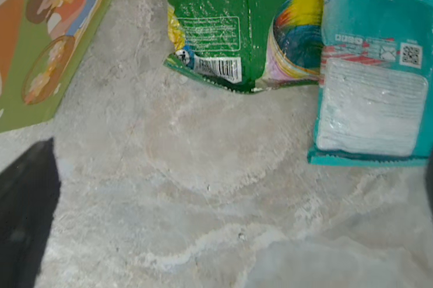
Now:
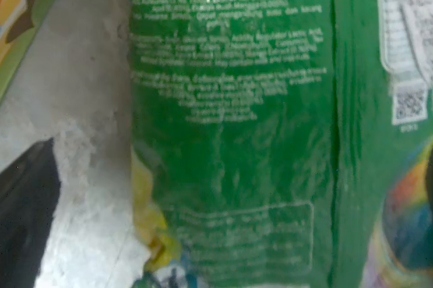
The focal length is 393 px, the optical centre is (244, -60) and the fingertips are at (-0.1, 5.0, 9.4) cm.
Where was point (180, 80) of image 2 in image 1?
out of view
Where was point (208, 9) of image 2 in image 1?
out of view
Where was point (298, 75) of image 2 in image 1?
out of view
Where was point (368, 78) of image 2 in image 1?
out of view
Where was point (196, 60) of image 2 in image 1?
out of view
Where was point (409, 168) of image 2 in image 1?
[284, 8]
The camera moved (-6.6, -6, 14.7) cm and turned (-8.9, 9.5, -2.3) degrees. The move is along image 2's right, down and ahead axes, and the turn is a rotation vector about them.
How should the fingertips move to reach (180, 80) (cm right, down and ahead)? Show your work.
In image 1: out of view, so can't triangulate
Depth ≈ 10.1 cm
Right of the camera ≈ -1.6 cm
Down from the camera ≈ 3.4 cm
Offset = (right, down, depth) - fingertips = (-1.6, 3.4, 10.1) - (-0.1, 5.0, 9.4) = (-1.5, -1.6, 0.7) cm
Between the fingers? maybe
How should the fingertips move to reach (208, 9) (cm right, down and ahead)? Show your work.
In image 1: out of view, so can't triangulate
Depth ≈ 10.1 cm
Right of the camera ≈ -0.9 cm
Down from the camera ≈ 1.6 cm
Offset = (right, down, depth) - fingertips = (-0.9, 1.6, 10.1) - (-0.1, 5.0, 9.4) = (-0.8, -3.4, 0.7) cm
Between the fingers? no
